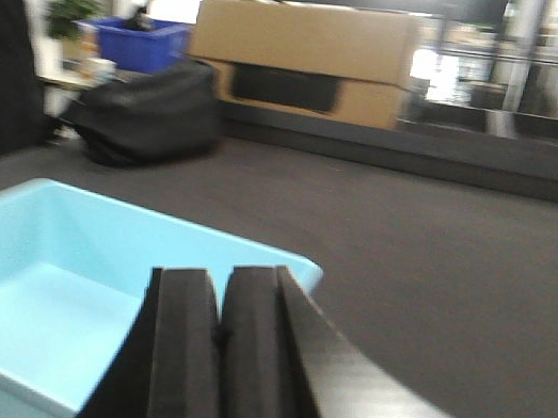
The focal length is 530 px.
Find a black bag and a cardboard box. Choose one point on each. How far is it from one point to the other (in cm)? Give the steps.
Black bag: pixel (158, 117), depth ≈ 87.7 cm
Cardboard box: pixel (364, 48), depth ≈ 125.8 cm
Gap across the image ≈ 49.0 cm
Depth gap = 125.8 - 87.7 = 38.1 cm
Straight-line distance = √(gap across the image² + depth gap²) = √(49.0² + 38.1²) = 62.1 cm
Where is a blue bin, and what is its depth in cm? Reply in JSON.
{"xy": [9, 294], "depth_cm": 51.0}
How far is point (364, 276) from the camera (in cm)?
62.0
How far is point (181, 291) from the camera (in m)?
0.099
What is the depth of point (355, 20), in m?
1.258
